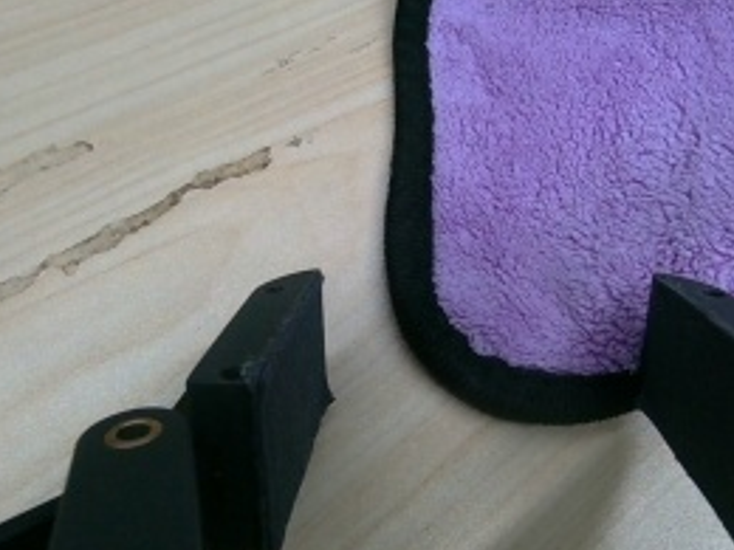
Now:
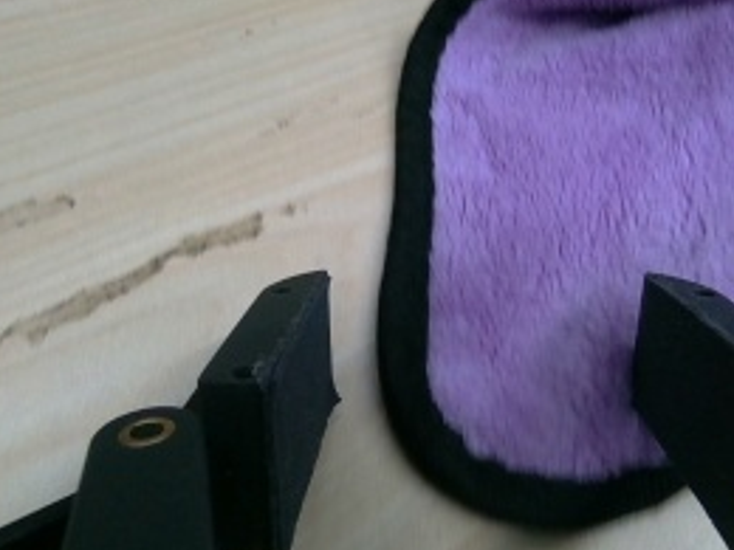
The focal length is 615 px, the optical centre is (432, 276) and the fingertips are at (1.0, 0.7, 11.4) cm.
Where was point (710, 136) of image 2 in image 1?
[700, 48]
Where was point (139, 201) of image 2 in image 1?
[153, 142]
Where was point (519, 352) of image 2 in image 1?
[521, 261]
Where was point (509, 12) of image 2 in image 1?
out of view
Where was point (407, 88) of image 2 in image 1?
[403, 21]
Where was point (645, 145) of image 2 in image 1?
[636, 61]
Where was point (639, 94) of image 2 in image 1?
[629, 13]
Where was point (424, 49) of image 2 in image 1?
out of view
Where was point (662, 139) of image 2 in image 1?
[653, 55]
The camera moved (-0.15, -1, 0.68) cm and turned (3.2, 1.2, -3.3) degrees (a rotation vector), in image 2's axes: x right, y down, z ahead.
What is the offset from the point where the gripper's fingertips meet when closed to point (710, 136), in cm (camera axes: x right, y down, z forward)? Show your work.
Match in image 1: (700, 48)
Lens distortion: small
Corrected for the turn = (700, 48) rotated by (-3.2, -1.2, 3.3) degrees = (691, 103)
Shift in y = 103 - 136 = -33 px
Pixels from centre = 103 - 276 = -173 px
Depth = (focal length * move down - pixels from centre * move ahead) / shift = (615 * (-1) - (-173) * 0.68) / (-33) = (-615 - (-117.64)) / (-33) = -497.36 / (-33) = 15.1 cm
Right of the camera = (x - centre x) * depth / focal length = (710 - 432) * 15.1 / 615 = 6.8 cm
Down from the camera = (y - centre y) * depth / focal length = (136 - 276) * 15.1 / 615 = -3.4 cm
Offset = (right, down, depth) - fingertips = (6.8, -3.4, 15.1) - (1.0, 0.7, 11.4) = (5.8, -4.1, 3.7) cm
Between the fingers? no
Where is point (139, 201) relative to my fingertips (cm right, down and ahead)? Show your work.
Match in image 1: (153, 142)
Lens distortion: small
Corrected for the turn = (153, 142) rotated by (-3.2, -1.2, 3.3) degrees = (148, 160)
Shift in y = 160 - 201 = -41 px
Pixels from centre = 160 - 276 = -116 px
Depth = (focal length * move down - pixels from centre * move ahead) / shift = (615 * (-1) - (-116) * 0.68) / (-41) = (-615 - (-78.88)) / (-41) = -536.12 / (-41) = 13.1 cm
Right of the camera = (x - centre x) * depth / focal length = (139 - 432) * 13.1 / 615 = -6.2 cm
Down from the camera = (y - centre y) * depth / focal length = (201 - 276) * 13.1 / 615 = -1.6 cm
Offset = (right, down, depth) - fingertips = (-6.2, -1.6, 13.1) - (1.0, 0.7, 11.4) = (-7.2, -2.3, 1.7) cm
Between the fingers? no
